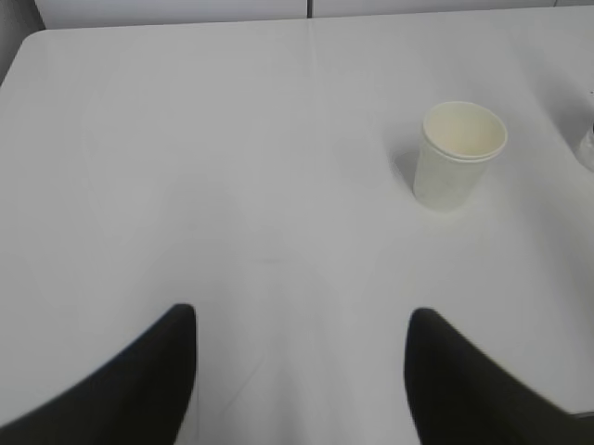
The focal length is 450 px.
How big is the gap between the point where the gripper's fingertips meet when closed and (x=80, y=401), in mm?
59

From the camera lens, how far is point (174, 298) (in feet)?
1.28

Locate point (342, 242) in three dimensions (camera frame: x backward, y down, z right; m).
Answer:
(-0.427, 0.031, 0.040)

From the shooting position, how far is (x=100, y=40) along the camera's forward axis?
64.5 centimetres

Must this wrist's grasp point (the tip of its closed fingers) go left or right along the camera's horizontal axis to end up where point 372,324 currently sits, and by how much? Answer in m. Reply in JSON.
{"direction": "right", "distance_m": 0.058}

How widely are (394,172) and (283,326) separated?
208mm

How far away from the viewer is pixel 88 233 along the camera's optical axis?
0.43m

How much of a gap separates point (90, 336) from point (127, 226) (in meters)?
0.11

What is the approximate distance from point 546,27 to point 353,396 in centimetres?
60.7

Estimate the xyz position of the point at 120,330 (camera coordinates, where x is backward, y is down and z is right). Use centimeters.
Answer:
(-37.2, 9.8, -14.6)

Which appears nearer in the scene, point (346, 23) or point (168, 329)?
point (168, 329)

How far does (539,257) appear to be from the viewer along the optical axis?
41.6cm

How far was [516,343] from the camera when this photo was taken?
364 mm

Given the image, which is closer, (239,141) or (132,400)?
(132,400)

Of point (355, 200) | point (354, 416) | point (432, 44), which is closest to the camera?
point (354, 416)

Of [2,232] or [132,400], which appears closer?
[132,400]

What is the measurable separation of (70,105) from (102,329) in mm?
311

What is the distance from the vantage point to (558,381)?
34.4cm

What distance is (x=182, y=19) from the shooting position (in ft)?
2.23

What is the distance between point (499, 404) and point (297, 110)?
1.634 ft

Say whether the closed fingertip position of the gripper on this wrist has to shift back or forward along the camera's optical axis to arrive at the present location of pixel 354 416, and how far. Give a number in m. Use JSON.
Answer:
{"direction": "forward", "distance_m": 0.210}

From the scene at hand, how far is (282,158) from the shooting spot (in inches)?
19.58

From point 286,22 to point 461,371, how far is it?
66.8 cm

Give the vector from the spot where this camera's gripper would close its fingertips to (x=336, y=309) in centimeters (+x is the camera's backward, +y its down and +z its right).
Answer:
(-26.4, 5.1, 2.9)

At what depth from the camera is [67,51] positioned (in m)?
0.63

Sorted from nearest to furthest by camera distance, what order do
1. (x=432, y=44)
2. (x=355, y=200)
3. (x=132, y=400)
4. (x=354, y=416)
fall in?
(x=132, y=400) < (x=354, y=416) < (x=355, y=200) < (x=432, y=44)

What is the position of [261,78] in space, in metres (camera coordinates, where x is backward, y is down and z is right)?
(-0.592, -0.171, -0.050)
